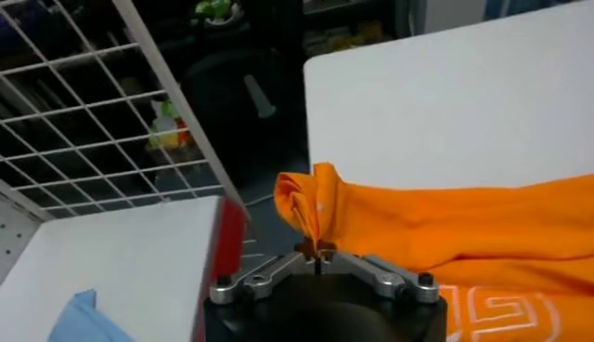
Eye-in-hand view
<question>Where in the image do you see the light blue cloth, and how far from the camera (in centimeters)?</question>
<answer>column 78, row 316, 33.8 cm</answer>
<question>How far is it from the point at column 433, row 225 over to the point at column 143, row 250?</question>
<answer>34.0 cm</answer>
